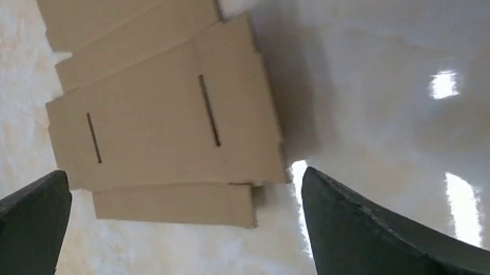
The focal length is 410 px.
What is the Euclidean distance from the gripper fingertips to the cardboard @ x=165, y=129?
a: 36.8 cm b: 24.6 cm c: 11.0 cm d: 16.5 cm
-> c
